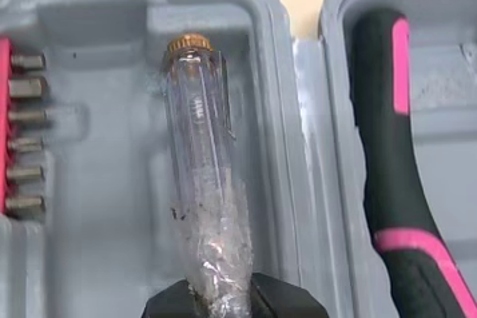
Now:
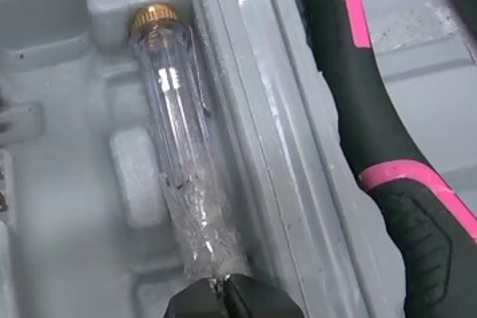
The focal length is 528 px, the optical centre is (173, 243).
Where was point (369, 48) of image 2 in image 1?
[407, 116]
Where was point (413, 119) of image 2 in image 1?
[434, 187]
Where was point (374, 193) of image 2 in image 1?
[386, 255]
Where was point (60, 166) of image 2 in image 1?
[100, 177]
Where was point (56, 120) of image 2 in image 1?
[101, 131]
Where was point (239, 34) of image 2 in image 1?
[288, 80]
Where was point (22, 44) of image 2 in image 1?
[77, 48]
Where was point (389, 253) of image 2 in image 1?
[389, 315]
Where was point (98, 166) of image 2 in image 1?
[135, 183]
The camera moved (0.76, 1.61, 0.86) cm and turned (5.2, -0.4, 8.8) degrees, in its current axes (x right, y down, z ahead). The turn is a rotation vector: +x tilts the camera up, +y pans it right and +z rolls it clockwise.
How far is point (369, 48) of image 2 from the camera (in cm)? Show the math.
In image 1: (407, 116)
Lens distortion: small
Without the rotation = (407, 116) rotated by (-5.2, 0.4, -8.8) degrees = (388, 132)
Parallax in y = 132 - 48 = 84 px
Pixels from centre = 132 - 243 = -111 px
Depth = (focal length * move down - pixels from centre * move ahead) / parallax = (528 * 1.61 - (-111) * 0.86) / 84 = (850.08 - (-95.46)) / 84 = 945.54 / 84 = 11.3 cm
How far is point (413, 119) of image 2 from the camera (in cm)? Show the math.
In image 1: (434, 187)
Lens distortion: small
Without the rotation = (434, 187) rotated by (-5.2, 0.4, -8.8) degrees = (428, 196)
Parallax in y = 196 - 119 = 77 px
Pixels from centre = 196 - 243 = -47 px
Depth = (focal length * move down - pixels from centre * move ahead) / parallax = (528 * 1.61 - (-47) * 0.86) / 77 = (850.08 - (-40.42)) / 77 = 890.5 / 77 = 11.6 cm
